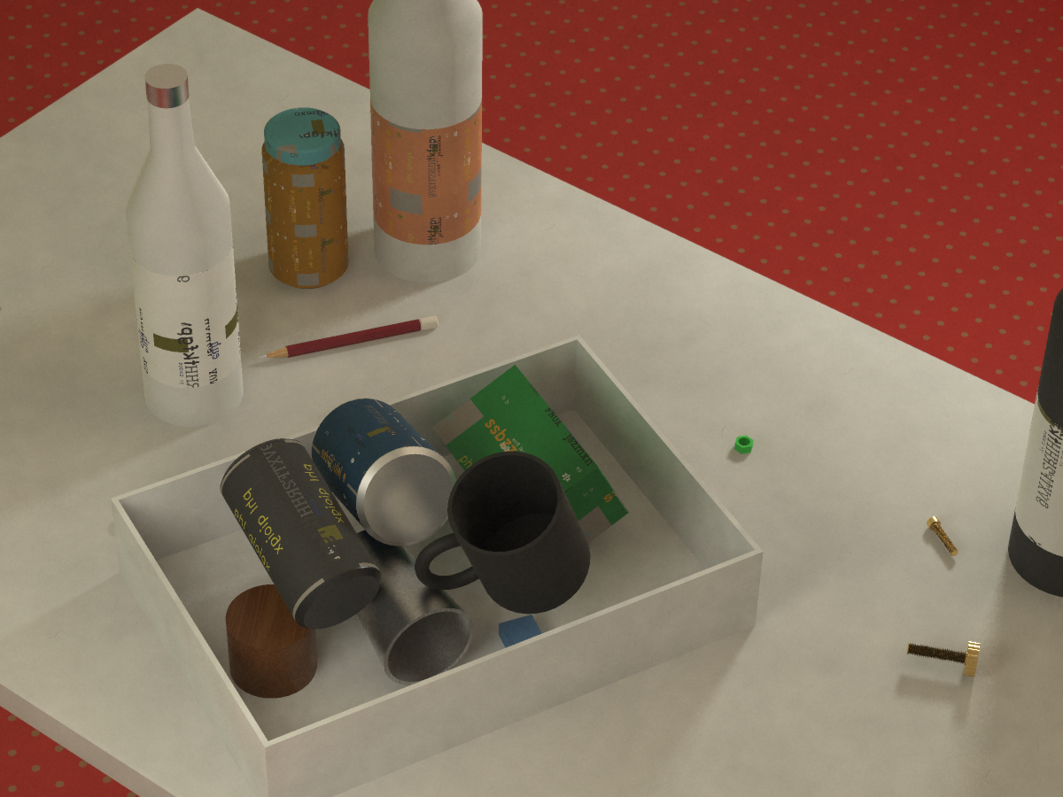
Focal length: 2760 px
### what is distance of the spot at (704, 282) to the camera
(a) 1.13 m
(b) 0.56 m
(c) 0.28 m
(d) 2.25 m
(d) 2.25 m

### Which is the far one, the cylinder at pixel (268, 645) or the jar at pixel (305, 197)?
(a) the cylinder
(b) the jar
(b) the jar

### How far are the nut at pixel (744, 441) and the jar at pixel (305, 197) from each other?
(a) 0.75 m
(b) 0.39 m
(b) 0.39 m

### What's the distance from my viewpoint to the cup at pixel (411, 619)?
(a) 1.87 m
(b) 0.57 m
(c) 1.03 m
(a) 1.87 m

